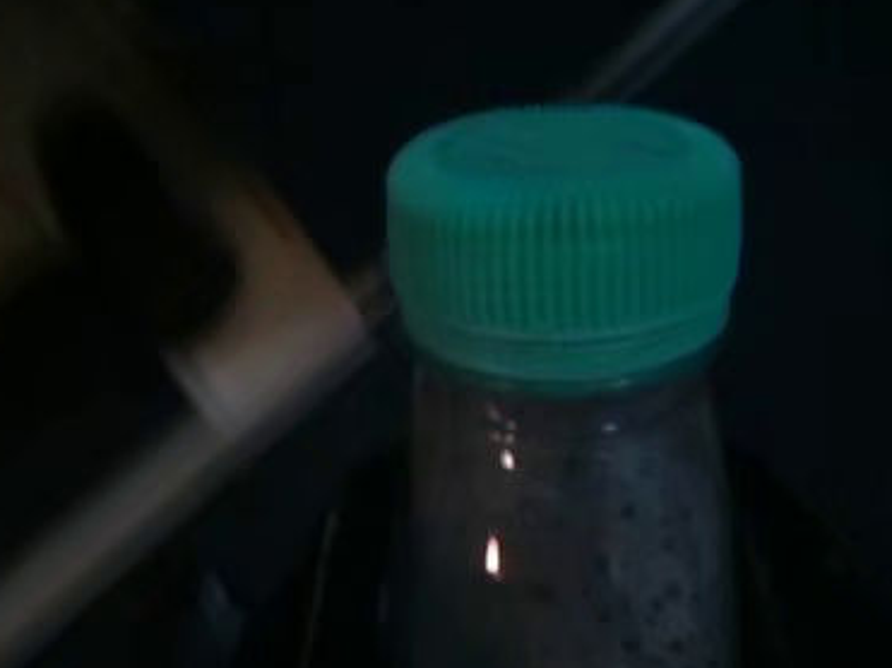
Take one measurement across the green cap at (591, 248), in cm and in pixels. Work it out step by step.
Physical size ≈ 2.7 cm
Opposite edges: (388, 248), (739, 248)
Size in pixels = 739 − 388 = 351 px
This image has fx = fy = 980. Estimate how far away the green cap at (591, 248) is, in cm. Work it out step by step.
Distance = focal length × physical size ÷ size in pixels = 980 × 2.7 ÷ 351 = 7.5 cm
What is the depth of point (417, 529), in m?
0.084
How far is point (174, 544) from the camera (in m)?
0.652
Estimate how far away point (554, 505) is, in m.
0.076
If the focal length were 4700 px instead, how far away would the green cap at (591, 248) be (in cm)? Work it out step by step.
Distance = focal length × physical size ÷ size in pixels = 4700 × 2.7 ÷ 351 = 36.2 cm
